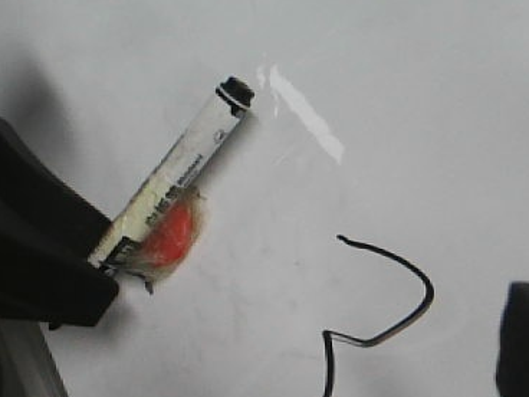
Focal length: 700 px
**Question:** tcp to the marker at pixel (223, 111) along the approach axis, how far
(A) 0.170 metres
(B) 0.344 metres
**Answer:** A

